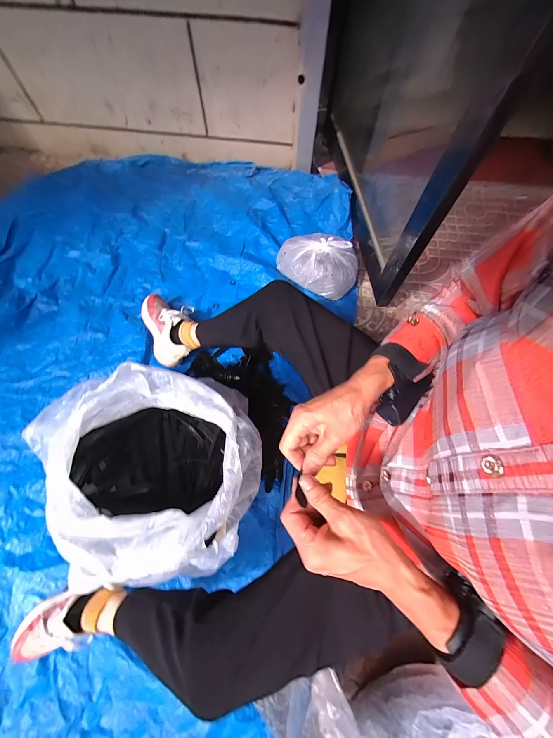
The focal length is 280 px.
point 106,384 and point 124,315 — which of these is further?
point 124,315

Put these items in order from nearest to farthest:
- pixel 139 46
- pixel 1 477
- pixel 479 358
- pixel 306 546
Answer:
pixel 479 358
pixel 306 546
pixel 1 477
pixel 139 46

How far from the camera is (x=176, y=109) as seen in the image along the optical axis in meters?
1.035

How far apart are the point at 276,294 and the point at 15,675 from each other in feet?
3.301

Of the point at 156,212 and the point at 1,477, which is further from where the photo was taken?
the point at 156,212

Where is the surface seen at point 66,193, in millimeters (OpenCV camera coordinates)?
(-761, -634, 1007)

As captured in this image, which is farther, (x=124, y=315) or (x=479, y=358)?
(x=124, y=315)

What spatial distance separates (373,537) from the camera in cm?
23.4

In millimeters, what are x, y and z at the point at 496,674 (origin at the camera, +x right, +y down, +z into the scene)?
(158, 219, 200)

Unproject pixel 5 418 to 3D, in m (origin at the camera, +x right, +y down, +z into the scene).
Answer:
(-0.768, 0.141, 0.789)

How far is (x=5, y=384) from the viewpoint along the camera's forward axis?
835 millimetres

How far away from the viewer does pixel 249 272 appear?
97.8 centimetres

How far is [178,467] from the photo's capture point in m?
0.451

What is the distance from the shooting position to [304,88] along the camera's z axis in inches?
37.81

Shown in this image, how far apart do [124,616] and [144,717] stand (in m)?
0.268

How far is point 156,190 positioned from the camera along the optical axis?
1102mm

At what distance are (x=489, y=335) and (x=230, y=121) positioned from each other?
4.189 ft

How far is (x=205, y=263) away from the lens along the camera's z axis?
99.4 centimetres

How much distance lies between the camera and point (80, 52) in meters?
0.874

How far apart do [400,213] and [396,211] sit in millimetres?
17

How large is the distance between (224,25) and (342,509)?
1261 mm

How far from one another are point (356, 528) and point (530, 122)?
1.737 meters

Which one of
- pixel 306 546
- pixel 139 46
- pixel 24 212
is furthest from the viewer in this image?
pixel 24 212
